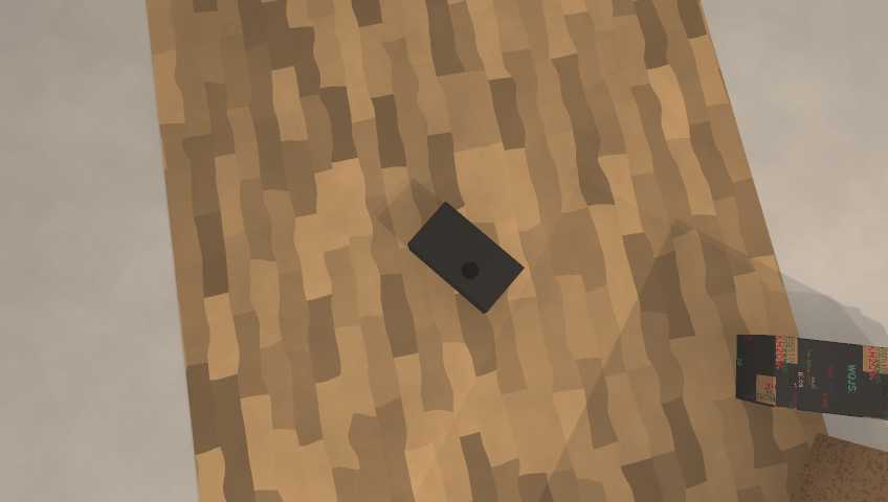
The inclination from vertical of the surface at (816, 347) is 90 degrees.
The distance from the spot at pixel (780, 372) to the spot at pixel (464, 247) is 0.190 m.
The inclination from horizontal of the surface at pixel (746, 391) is 90 degrees.
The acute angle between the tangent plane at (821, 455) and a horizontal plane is 90 degrees.
